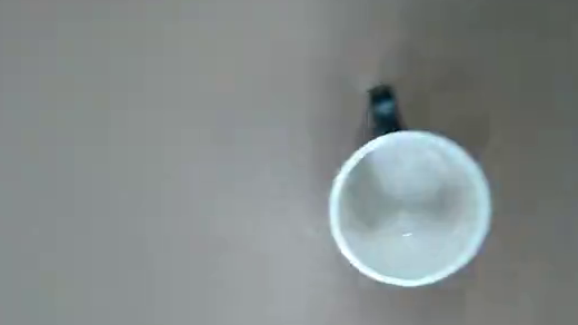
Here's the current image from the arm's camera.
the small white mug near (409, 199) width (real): 98 millimeters
